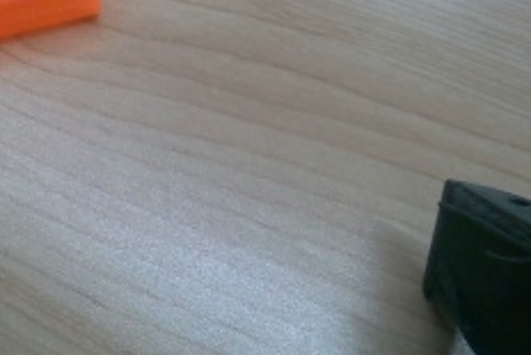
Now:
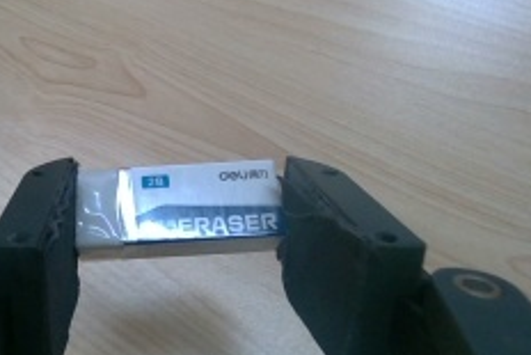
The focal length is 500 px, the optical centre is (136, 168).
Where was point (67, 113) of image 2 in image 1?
out of view
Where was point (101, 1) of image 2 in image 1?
out of view
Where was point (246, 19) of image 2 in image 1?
out of view
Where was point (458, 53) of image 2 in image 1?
out of view
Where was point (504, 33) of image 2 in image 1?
out of view
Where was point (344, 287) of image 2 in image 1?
on the gripper
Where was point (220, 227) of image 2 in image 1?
out of view
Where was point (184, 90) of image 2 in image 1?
out of view
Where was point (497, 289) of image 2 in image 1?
on the gripper
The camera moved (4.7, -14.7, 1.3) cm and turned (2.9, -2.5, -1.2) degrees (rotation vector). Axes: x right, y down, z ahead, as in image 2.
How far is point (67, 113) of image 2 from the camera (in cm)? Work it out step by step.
Same point in image 1: out of view, so can't triangulate
Depth: about 19.3 cm
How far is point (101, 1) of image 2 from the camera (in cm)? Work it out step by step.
Same point in image 1: out of view, so can't triangulate
Depth: about 22.3 cm
